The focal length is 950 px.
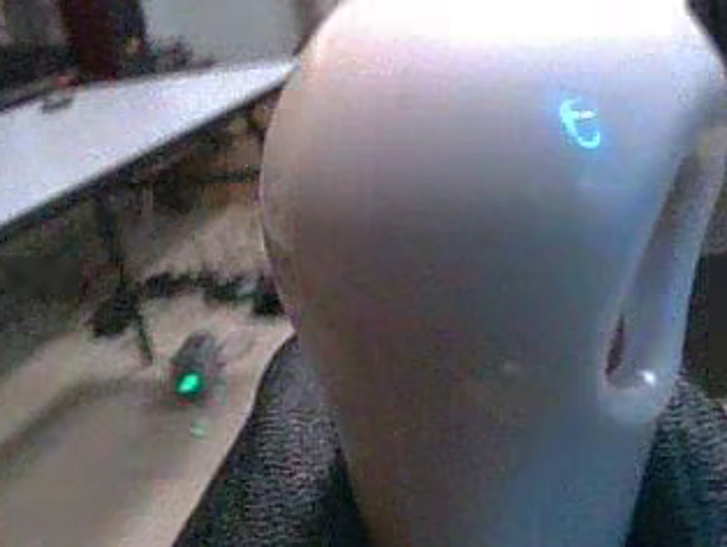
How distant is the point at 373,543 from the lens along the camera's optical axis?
0.213ft

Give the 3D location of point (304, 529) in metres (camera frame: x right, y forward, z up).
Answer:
(-0.004, 0.063, -0.017)

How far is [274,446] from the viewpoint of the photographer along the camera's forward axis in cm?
6.9

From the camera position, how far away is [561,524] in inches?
2.39

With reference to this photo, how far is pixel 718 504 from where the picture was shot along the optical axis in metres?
0.07

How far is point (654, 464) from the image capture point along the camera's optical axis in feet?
0.23

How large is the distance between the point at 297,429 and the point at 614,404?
0.077 feet

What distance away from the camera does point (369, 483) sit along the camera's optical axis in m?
0.06

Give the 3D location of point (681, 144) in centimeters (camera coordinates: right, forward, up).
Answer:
(2.0, 6.0, 0.8)

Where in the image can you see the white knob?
[480,200]

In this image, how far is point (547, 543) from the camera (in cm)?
6.1

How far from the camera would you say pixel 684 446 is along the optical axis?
0.07 metres
